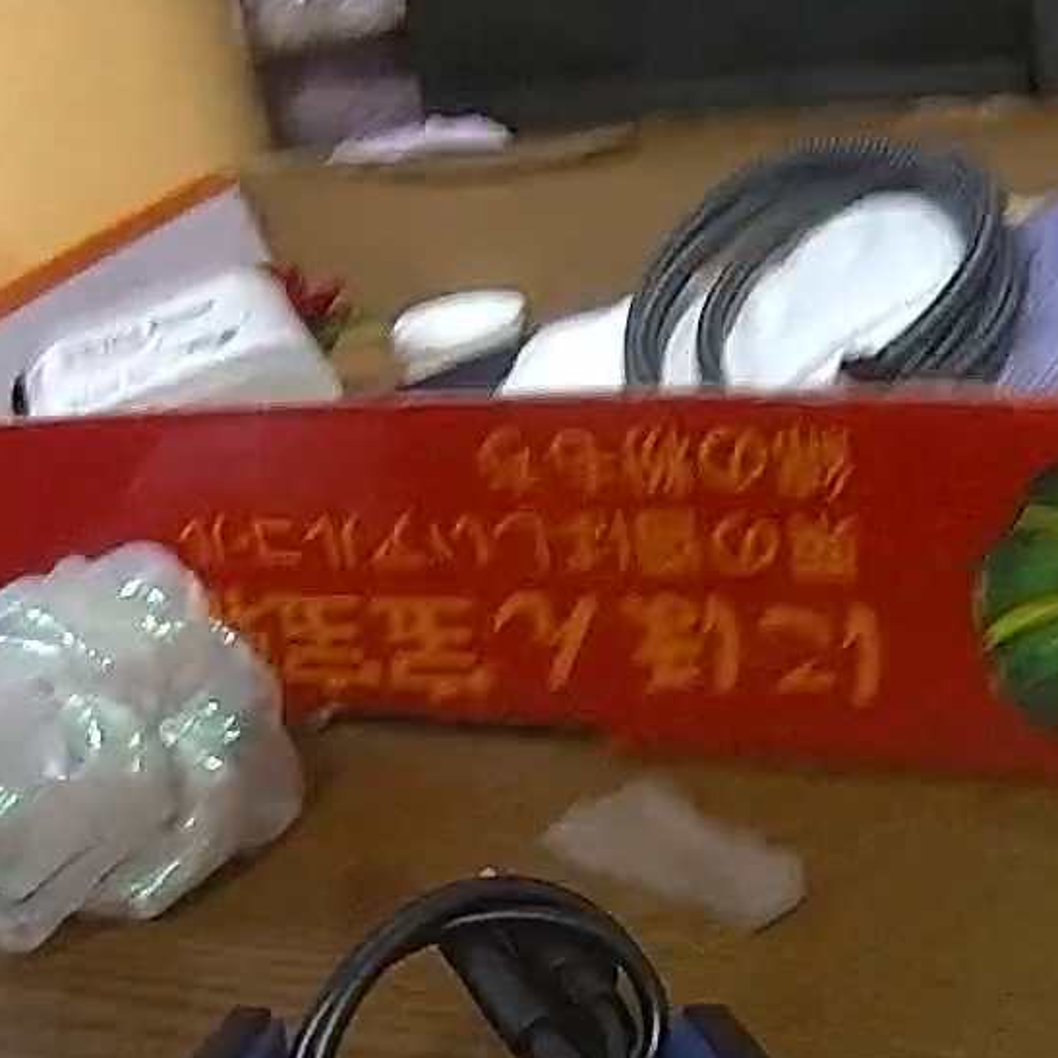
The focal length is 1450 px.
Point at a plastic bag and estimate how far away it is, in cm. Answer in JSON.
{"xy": [105, 751], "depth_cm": 21.9}
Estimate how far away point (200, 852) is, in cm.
23.4
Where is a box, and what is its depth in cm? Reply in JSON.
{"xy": [848, 577], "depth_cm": 21.7}
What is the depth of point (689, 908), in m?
0.218
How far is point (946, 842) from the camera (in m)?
0.219
